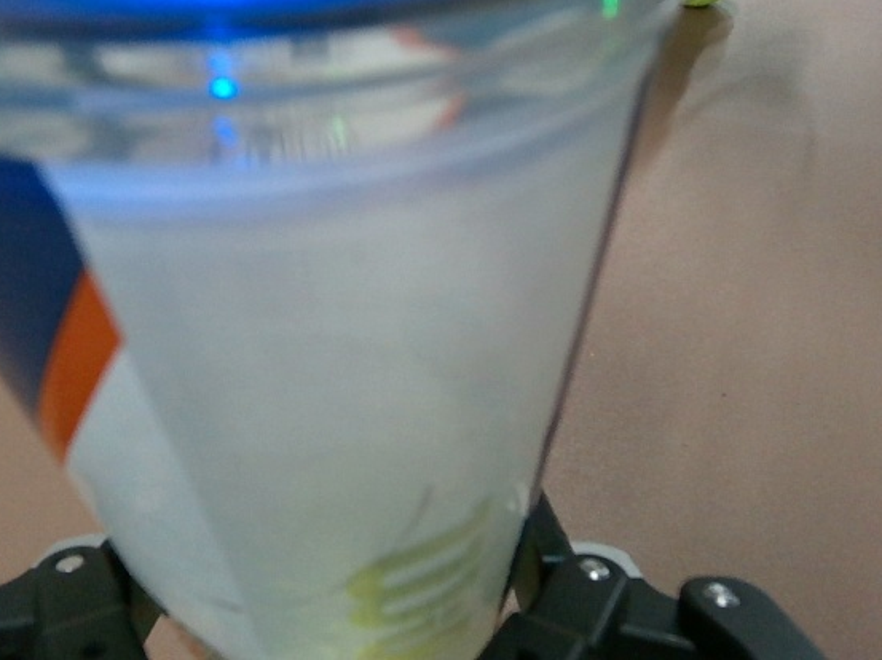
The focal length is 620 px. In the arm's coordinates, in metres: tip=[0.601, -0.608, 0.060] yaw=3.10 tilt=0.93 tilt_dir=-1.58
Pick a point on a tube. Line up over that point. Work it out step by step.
Tube: at (353, 294)
Spot straight below the gripper: (350, 517)
Gap right in the image ≈ 0.006 m
Gap up in the image ≈ 0.018 m
Image right, in the arm's axes = (cos(yaw), sin(yaw)) = (cos(3.10), sin(3.10)) = (-0.999, 0.042)
Image up, in the arm's axes = (-sin(yaw), cos(yaw)) = (-0.042, -0.999)
Move = gap right × image right + gap up × image up = 0.006 × (-0.999, 0.042) + 0.018 × (-0.042, -0.999) = (-0.007, -0.018) m
Goal = tip + move = (0.601, -0.608) + (-0.007, -0.018) = (0.594, -0.626) m
Distance to move = √((-0.007)² + (-0.018)²) = 0.019 m
Lined up to begin with (within 0.02 m)? 0.019 < 0.02, so yes
